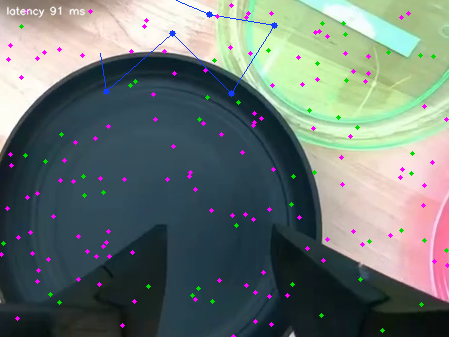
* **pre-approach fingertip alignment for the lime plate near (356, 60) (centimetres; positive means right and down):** 9, -6
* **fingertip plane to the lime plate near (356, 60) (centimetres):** 10
